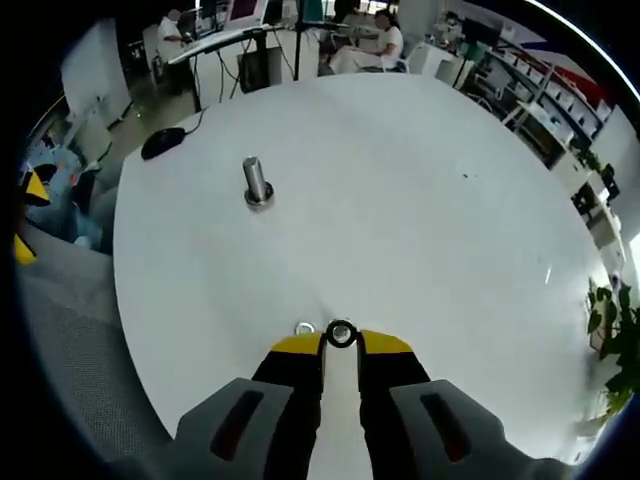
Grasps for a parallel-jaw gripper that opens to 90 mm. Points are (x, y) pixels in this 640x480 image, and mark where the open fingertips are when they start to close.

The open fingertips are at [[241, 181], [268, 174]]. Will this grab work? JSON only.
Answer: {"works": true}

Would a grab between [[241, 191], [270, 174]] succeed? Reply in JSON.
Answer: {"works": true}

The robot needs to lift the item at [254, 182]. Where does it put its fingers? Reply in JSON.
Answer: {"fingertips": [[239, 188], [272, 177]]}

